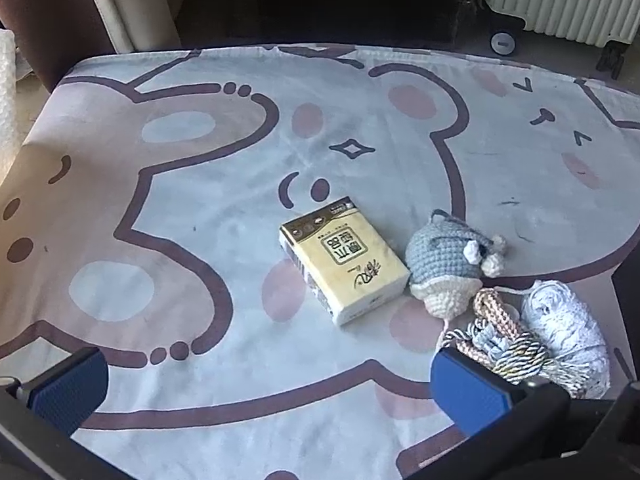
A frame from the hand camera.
**What is the depth value of the yellow tissue pack @ [343, 261]? Answer in centimetres.**
30

**I'd like to know the width of the yellow tissue pack @ [343, 261]. Answer in centimetres.**
6

**I'd like the distance from the camera to the grey crochet mouse @ [444, 261]. Answer in centimetres.**
28

**How far away from the viewer does the cartoon-bear cloth @ [204, 152] sit? Answer in centimetres.**
40

